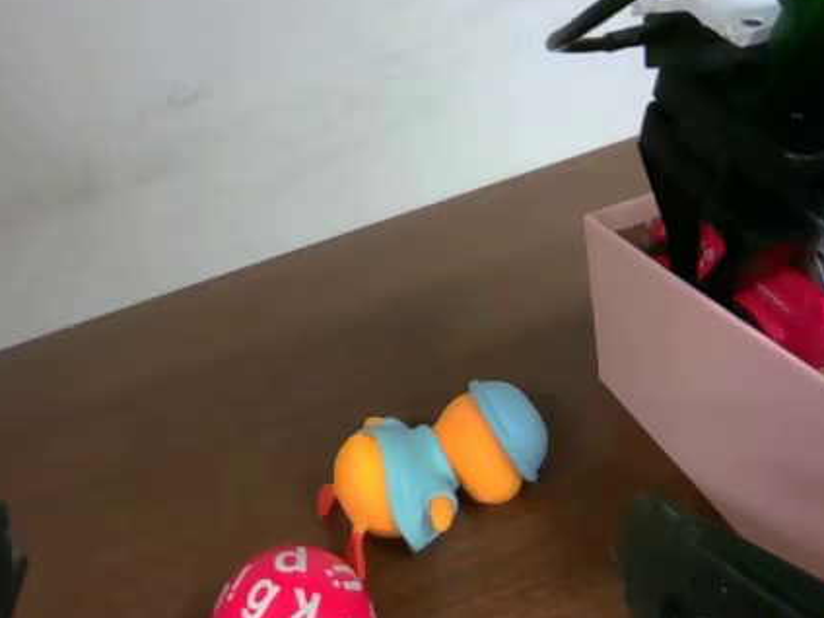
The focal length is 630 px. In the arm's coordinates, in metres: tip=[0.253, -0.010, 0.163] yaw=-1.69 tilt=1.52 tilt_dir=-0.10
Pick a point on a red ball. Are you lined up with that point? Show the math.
Red ball: at (294, 609)
Going straight down, the gripper lands: below the image
Gap right in the image: about -0.044 m
Gap up in the image: about 0.069 m
Image right, in the arm's axes = (cos(yaw), sin(yaw)) = (cos(-1.69), sin(-1.69)) = (-0.119, -0.993)
Image up, in the arm's axes = (-sin(yaw), cos(yaw)) = (0.993, -0.119)
Move = gap right * image right + gap up * image up = -0.044 * (-0.119, -0.993) + 0.069 * (0.993, -0.119) = (0.074, 0.035) m
Goal = tip + move = (0.253, -0.010) + (0.074, 0.035) = (0.327, 0.025) m
Length of the move = sqrt(0.074^2 + 0.035^2) = 0.082 m
Lined up (within 0.02 m)? 0.082 >= 0.02, so no
